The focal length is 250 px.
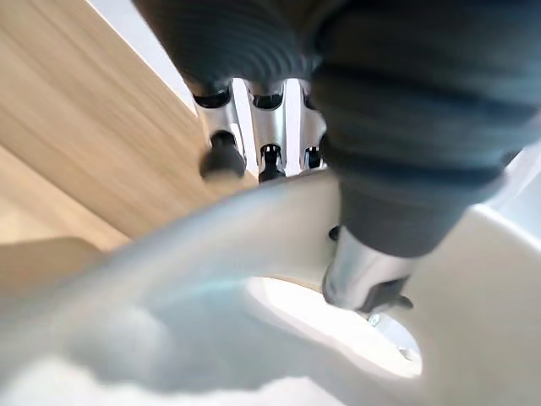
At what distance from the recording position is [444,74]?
3.9 centimetres

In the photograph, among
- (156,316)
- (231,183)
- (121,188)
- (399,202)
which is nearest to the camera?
(399,202)

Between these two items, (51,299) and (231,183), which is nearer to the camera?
(51,299)

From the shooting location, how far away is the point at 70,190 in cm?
11.5

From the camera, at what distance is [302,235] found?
76mm

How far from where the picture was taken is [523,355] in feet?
0.33

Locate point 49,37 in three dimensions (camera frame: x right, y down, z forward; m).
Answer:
(-0.085, -0.064, 0.093)

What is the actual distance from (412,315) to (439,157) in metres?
0.09

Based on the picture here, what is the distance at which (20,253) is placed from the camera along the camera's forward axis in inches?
3.61

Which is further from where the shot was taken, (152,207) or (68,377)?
(152,207)

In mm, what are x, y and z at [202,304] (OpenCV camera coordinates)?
(-26, 32, 87)

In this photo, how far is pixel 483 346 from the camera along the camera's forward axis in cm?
10.8

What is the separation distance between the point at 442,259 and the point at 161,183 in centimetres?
13.1

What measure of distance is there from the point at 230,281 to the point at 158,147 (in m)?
0.08

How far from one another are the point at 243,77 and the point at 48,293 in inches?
3.15

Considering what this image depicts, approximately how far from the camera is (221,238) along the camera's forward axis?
0.07 meters

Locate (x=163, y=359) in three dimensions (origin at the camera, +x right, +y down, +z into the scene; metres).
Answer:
(-0.035, 0.046, 0.079)

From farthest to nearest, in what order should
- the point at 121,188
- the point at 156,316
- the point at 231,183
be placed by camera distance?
the point at 121,188, the point at 231,183, the point at 156,316

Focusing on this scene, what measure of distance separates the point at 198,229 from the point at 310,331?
0.09 m

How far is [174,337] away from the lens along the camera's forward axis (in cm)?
8.0

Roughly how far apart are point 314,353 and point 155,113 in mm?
135

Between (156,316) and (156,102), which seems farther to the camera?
(156,102)

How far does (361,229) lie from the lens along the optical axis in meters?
0.06
